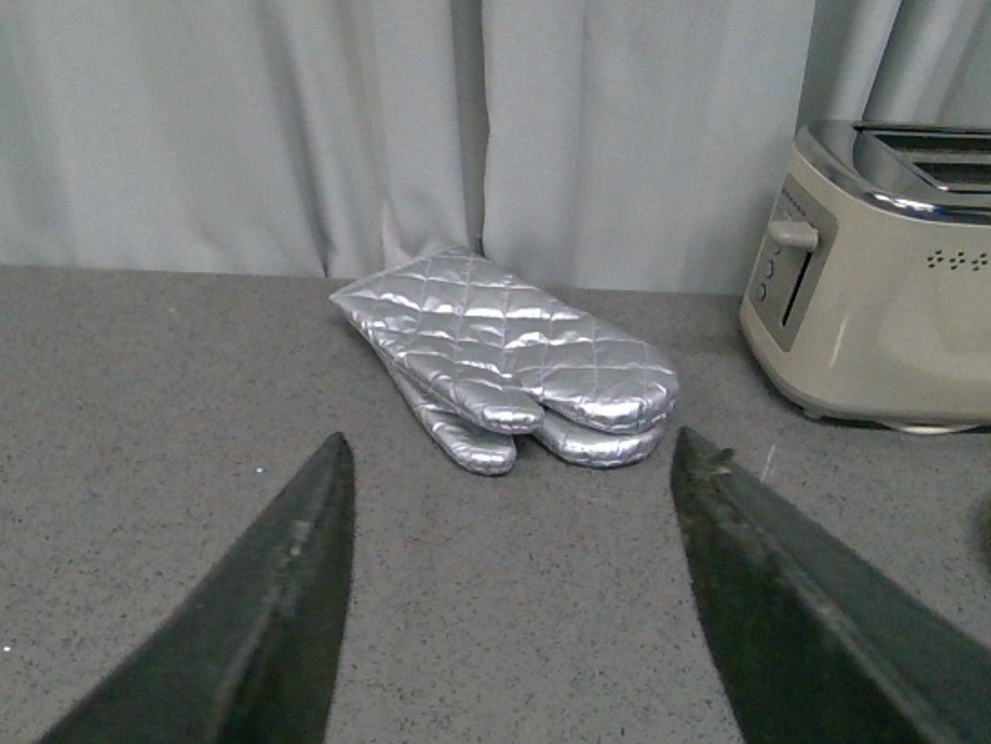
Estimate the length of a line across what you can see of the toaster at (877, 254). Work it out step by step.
Real span ≈ 22.6 cm
Edges: (877, 124), (877, 421)
Span in pixels = 421 - 124 = 297 px
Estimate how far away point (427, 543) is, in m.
0.441
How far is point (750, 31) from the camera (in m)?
0.563
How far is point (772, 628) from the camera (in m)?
0.074
